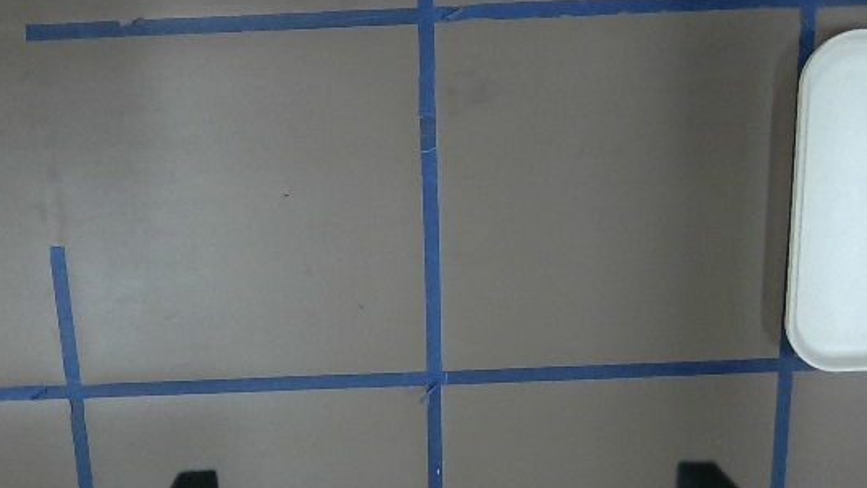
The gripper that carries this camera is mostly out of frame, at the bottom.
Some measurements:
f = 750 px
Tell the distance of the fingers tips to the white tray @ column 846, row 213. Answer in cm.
44.0 cm
